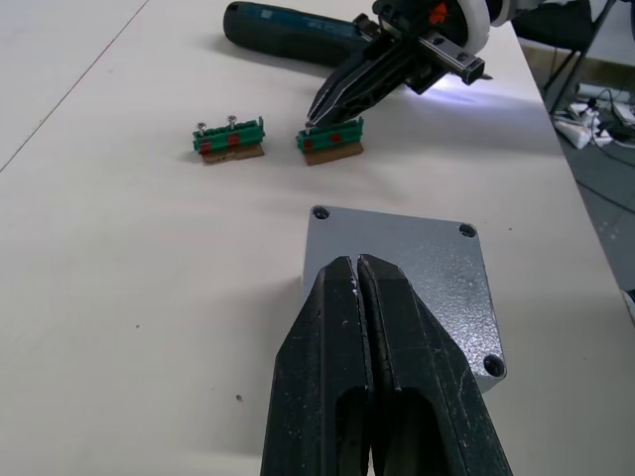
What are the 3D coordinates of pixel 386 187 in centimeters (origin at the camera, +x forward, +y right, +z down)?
(26.4, 4.5, -3.4)

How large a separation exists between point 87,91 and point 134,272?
180 millimetres

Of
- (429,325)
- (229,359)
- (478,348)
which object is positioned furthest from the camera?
(229,359)

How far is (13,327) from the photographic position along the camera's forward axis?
0.599 feet

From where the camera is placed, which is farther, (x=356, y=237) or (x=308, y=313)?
(x=356, y=237)

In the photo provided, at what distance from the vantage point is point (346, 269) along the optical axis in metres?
0.085

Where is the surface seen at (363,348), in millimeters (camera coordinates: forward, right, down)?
(63, 7, 18)

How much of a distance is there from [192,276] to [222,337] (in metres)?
0.039

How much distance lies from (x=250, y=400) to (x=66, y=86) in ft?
0.927

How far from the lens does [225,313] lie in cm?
19.7

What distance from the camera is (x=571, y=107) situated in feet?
4.436

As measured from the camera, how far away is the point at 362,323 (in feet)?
0.223

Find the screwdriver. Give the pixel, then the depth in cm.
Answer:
(289,28), 32.8 cm

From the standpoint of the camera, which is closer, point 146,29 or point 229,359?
point 229,359

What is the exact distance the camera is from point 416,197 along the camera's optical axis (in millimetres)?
261

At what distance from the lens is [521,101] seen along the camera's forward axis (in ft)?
1.188

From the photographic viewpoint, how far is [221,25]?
37.7cm
